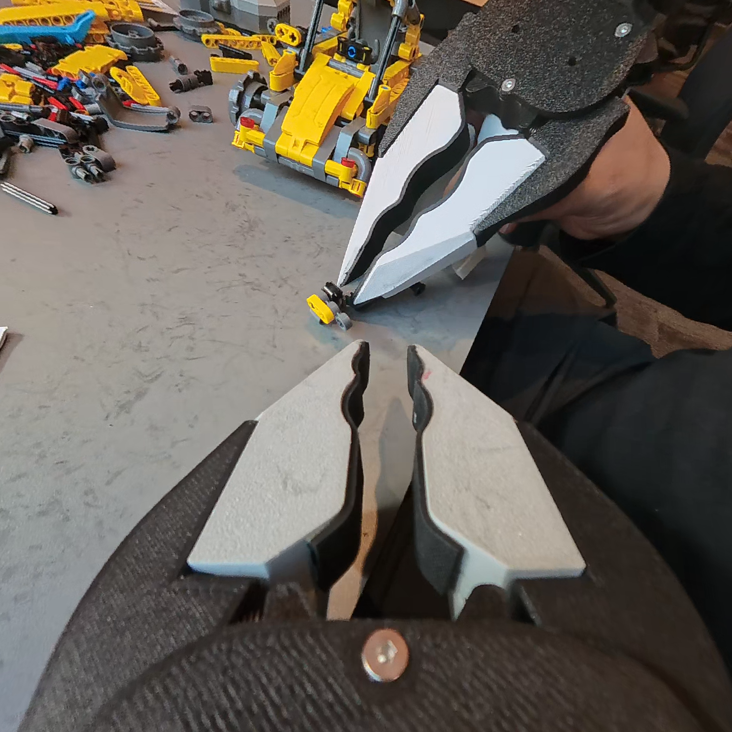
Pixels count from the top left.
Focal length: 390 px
Given pixel <431, 16> and pixel <595, 340>, return the one farther from the camera. Return JSON. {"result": "pixel <431, 16>"}
Is pixel <331, 385> more than 20 cm from where the picture was taken? Return JSON. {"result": false}
What's nearer the camera in this picture, pixel <317, 201> or pixel <215, 366>? Return JSON. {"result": "pixel <215, 366>"}
Can you estimate how far pixel <431, 16> is from pixel <595, 340>, in centimetres? A rough figure will do. Return JSON. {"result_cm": 48}
How far is pixel <611, 184> from pixel <187, 549>, in centimetres? A rough figure will do. Return JSON. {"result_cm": 24}
Which is closer to the camera if you compare pixel <187, 549> and pixel <611, 184>? Return JSON. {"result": "pixel <187, 549>"}
Report the point-to-point distance between pixel <215, 366> and pixel <317, 201>. Give it in centimetres. A rough figure will do. Return JSON. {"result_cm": 14}
